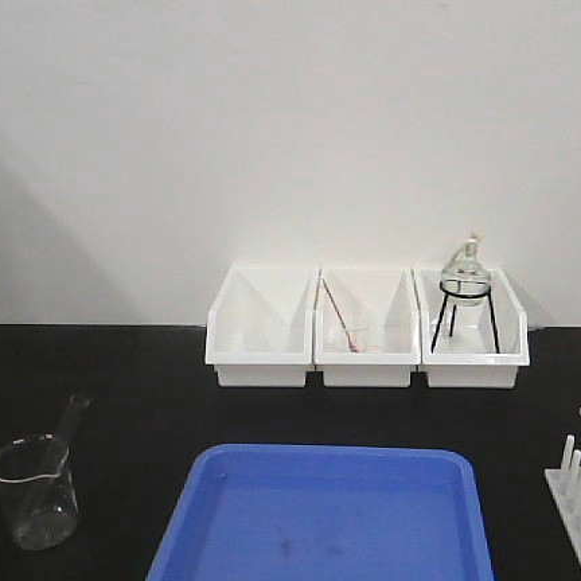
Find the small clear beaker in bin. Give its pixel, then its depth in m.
(344, 336), 1.114 m
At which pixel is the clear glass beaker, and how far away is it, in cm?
(42, 503), 72.9 cm
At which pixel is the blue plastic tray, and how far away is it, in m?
(277, 535), 0.725 m
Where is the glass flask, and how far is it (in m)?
(467, 277), 1.018 m
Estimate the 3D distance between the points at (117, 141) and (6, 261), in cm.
30.0
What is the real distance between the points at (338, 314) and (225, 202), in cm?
26.6
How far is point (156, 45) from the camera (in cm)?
100.5
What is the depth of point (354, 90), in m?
1.02
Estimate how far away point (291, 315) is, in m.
1.17
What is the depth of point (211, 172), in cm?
107.5
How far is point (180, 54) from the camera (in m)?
1.01
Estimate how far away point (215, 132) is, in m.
1.05
